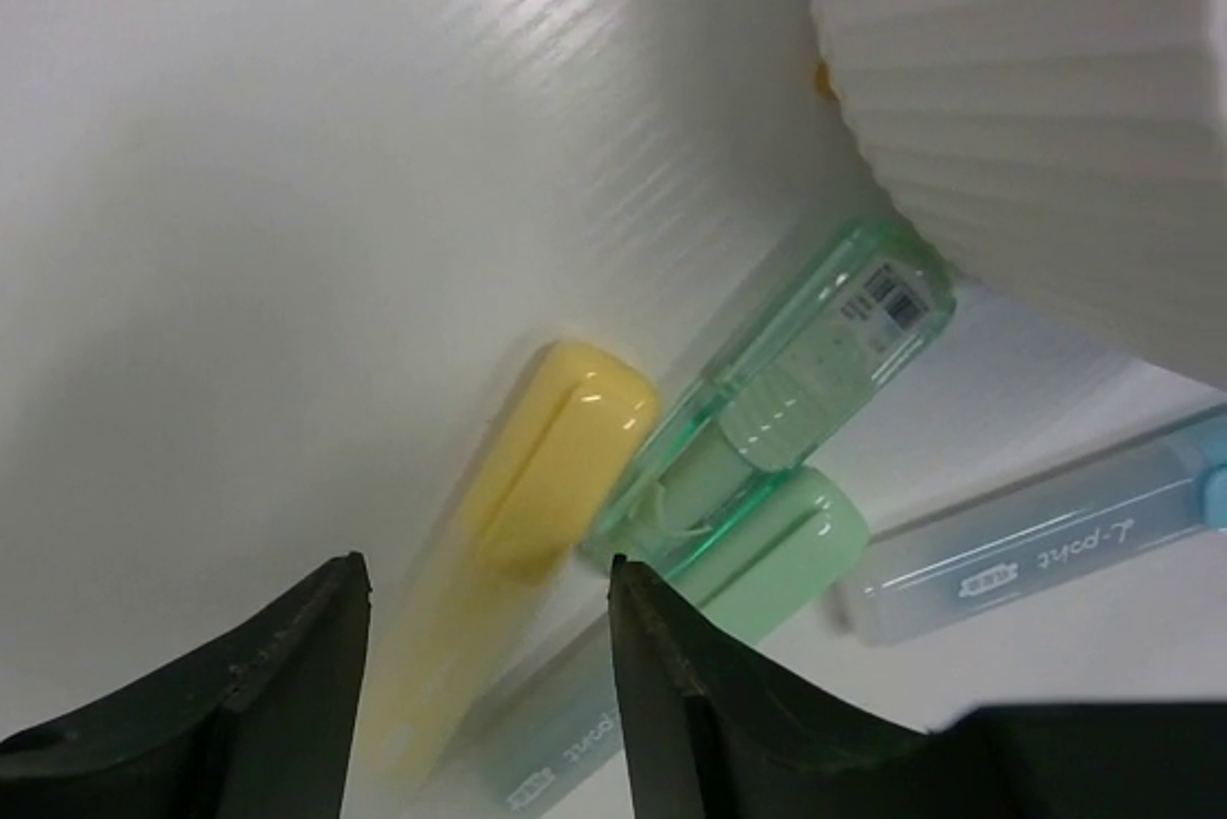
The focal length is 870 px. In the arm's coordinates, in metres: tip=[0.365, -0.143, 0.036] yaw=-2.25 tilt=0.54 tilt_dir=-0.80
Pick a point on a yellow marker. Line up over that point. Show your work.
Yellow marker: at (518, 496)
Where the gripper would land: (482, 542)
Offset right in the image: about 0.007 m
Offset up in the image: about 0.009 m
Image right, in the arm's axes = (cos(yaw), sin(yaw)) = (cos(-2.25), sin(-2.25)) = (-0.628, -0.778)
Image up, in the arm's axes = (-sin(yaw), cos(yaw)) = (0.778, -0.628)
Move = offset right * image right + offset up * image up = 0.007 * (-0.628, -0.778) + 0.009 * (0.778, -0.628) = (0.003, -0.011) m
Target = tip + move = (0.365, -0.143) + (0.003, -0.011) = (0.368, -0.154) m
Length of the move = sqrt(0.003^2 + (-0.011)^2) = 0.011 m
Lined up already (within 0.02 m)? 0.011 < 0.02, so yes
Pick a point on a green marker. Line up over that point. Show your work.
Green marker: at (806, 362)
Where the gripper would land: (482, 542)
Offset right in the image: about 0.060 m
Offset up in the image: about 0.032 m
Image right, in the arm's axes = (cos(yaw), sin(yaw)) = (cos(-2.25), sin(-2.25)) = (-0.628, -0.778)
Image up, in the arm's axes = (-sin(yaw), cos(yaw)) = (0.778, -0.628)
Move = offset right * image right + offset up * image up = 0.060 * (-0.628, -0.778) + 0.032 * (0.778, -0.628) = (-0.013, -0.067) m
Target = tip + move = (0.365, -0.143) + (-0.013, -0.067) = (0.352, -0.210) m
Length of the move = sqrt((-0.013)^2 + (-0.067)^2) = 0.068 m
Lined up already (within 0.02 m)? 0.068 >= 0.02, so no
